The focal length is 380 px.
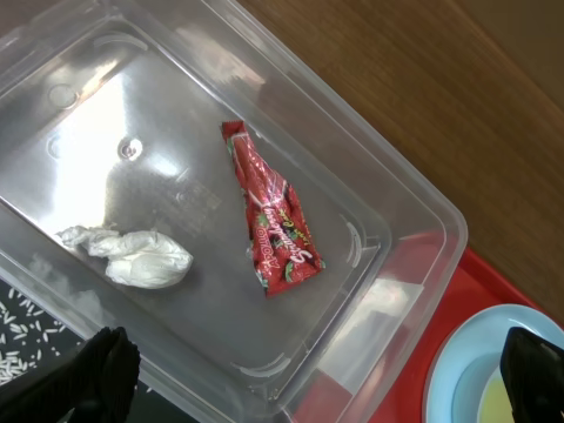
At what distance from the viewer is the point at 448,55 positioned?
394 mm

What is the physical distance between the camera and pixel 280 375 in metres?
0.292

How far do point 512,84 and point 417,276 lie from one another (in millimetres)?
301

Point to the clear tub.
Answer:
(431, 217)

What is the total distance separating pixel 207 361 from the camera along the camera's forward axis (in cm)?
28.4

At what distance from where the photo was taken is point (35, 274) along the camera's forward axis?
0.250 meters

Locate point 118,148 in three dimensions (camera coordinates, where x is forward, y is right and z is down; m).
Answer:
(0.298, -0.121, -0.047)

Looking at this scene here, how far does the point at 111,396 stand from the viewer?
8.9 centimetres

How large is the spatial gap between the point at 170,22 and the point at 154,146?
9.7cm

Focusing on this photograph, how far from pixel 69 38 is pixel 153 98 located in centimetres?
7.3

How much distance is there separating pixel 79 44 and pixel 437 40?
33.8cm

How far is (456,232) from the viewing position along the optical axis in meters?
0.239

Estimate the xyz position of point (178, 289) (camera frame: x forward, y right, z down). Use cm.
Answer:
(28.8, -7.5, 5.7)

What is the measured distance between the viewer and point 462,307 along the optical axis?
340mm

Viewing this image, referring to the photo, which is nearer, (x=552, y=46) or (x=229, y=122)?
(x=229, y=122)

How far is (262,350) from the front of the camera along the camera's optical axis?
29.4 cm

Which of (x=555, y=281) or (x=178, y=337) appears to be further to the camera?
(x=555, y=281)

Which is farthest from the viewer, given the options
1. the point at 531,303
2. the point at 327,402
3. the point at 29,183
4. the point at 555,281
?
the point at 555,281
